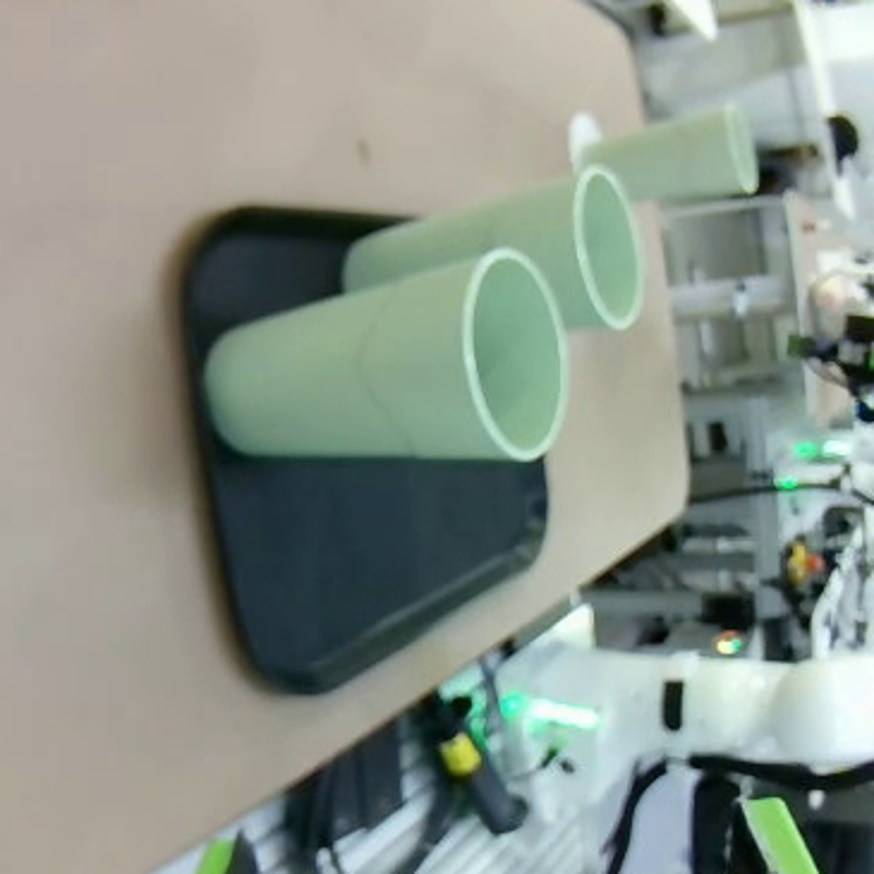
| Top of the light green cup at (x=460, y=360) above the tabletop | 16 cm |
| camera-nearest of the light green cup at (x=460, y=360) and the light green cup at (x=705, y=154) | the light green cup at (x=460, y=360) |
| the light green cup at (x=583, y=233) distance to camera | 47 cm |
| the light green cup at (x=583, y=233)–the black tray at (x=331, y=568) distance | 24 cm |
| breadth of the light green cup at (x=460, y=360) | 7 cm |
